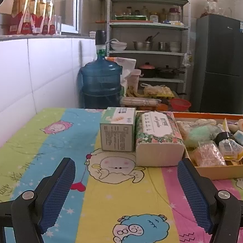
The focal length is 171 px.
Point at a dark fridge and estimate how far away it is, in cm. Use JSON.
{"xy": [220, 64], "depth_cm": 176.2}
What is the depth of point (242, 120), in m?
0.366
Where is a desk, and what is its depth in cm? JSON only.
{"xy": [125, 202], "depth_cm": 23.1}
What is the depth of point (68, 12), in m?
1.009
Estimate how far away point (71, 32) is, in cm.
103.9
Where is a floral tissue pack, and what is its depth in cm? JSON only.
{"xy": [157, 138], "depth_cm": 29.1}
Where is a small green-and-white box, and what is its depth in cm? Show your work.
Pixel: (117, 129)
Endpoints: (99, 128), (134, 130)
Size in pixels = sqrt((134 - 99)^2 + (130 - 128)^2) = 35 px
Physical size ≈ 6.7 cm
Depth = focal length * physical size / size in pixels = 171 * 6.7 / 35 = 32.7 cm
